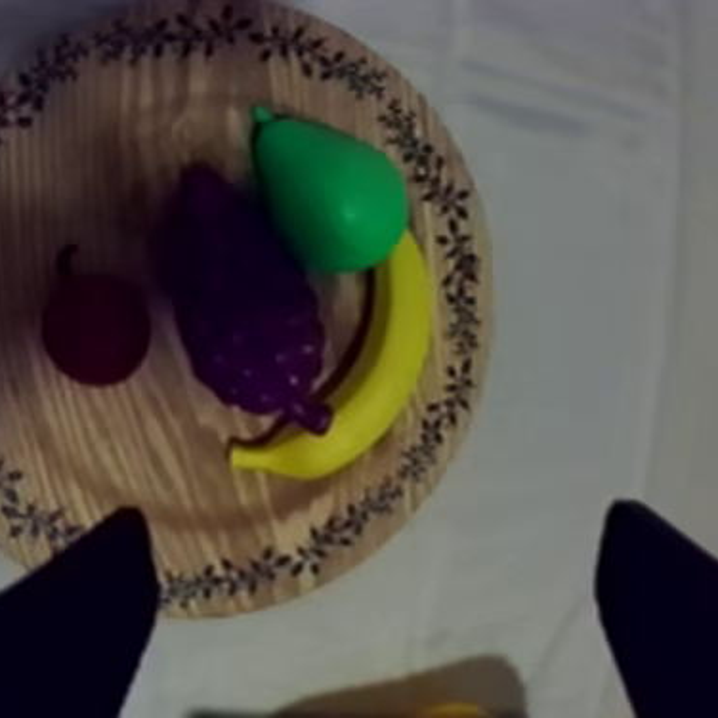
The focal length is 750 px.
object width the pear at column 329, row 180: 0.063m
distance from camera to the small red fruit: 0.278m
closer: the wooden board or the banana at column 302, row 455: The wooden board
